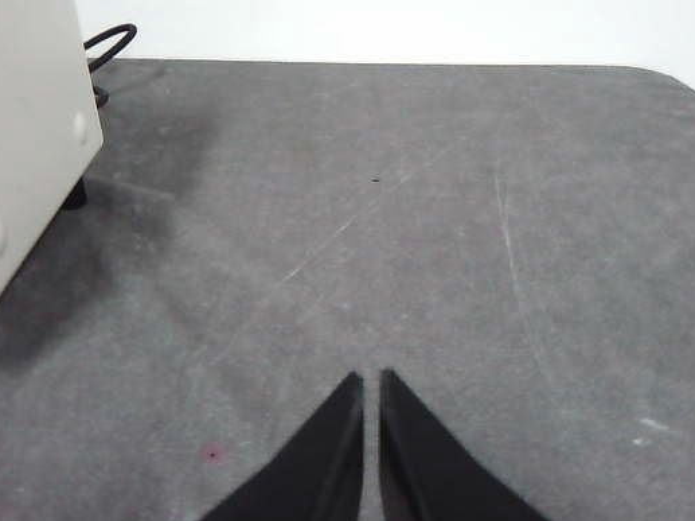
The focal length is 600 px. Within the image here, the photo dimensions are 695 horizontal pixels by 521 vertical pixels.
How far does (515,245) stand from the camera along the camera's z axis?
0.38 metres

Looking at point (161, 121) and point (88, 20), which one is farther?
point (88, 20)

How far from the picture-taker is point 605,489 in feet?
0.79

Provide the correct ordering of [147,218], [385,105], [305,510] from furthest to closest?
[385,105] > [147,218] > [305,510]

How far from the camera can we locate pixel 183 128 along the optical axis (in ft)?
1.69

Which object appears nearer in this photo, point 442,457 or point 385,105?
point 442,457

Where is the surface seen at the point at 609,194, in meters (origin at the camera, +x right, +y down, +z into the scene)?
(0.193, -0.049, 0.440)

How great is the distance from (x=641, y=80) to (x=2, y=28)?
2.102 feet

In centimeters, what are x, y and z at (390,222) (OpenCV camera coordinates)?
(2.9, -2.5, 39.9)

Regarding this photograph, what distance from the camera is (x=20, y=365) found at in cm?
28.7

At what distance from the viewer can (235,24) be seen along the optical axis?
650 mm

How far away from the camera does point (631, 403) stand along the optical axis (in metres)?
0.28

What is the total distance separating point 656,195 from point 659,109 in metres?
0.20

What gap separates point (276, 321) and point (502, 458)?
131 millimetres

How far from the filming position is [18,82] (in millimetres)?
294

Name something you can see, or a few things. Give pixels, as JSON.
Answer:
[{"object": "black power cable", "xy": [116, 47]}]

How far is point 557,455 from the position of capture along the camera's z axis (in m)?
0.25

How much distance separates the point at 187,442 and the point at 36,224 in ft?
0.47
